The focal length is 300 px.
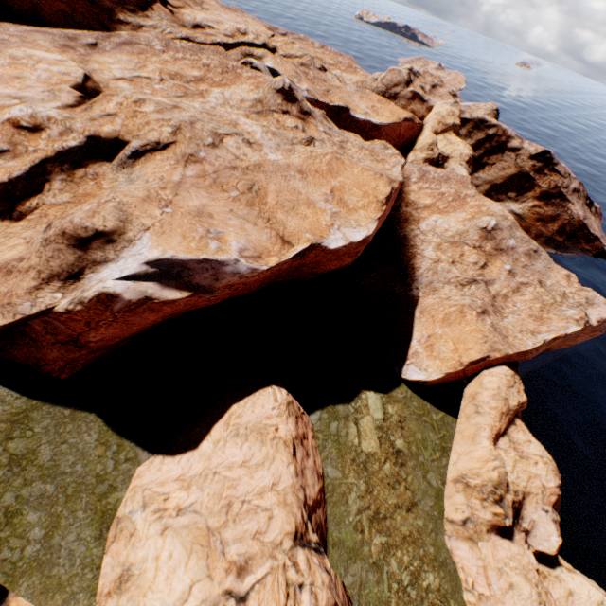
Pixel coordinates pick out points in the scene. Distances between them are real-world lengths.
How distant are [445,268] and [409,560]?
2438 cm

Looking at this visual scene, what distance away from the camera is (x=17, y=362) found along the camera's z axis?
13922mm

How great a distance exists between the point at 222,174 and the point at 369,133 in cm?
3228

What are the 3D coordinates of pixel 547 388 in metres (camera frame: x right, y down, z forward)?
(25.02, 8.76, 30.97)

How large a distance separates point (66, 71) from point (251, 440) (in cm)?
3086

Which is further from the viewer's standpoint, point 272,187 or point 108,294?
point 272,187

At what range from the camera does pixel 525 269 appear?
31594 millimetres

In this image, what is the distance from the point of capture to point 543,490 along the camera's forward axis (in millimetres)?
20438

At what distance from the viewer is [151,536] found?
450 inches

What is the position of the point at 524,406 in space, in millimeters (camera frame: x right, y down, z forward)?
(17227, 8079, 23609)

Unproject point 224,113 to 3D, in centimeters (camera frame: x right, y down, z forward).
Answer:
(-745, -1811, 2891)

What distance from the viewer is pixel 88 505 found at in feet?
40.4

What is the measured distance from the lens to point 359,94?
49.7m

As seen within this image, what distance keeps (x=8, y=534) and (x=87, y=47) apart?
129 ft

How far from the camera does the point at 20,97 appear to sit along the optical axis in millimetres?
20500

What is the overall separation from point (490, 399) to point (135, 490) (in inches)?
900

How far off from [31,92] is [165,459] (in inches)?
1033

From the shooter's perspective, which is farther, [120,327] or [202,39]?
[202,39]

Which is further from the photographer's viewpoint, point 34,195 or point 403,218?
point 403,218

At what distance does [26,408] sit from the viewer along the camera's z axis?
1311 cm

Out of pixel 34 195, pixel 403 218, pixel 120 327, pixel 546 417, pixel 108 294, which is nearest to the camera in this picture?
pixel 108 294

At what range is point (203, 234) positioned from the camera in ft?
52.3

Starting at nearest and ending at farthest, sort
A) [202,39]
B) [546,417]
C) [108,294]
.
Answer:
[108,294] < [546,417] < [202,39]
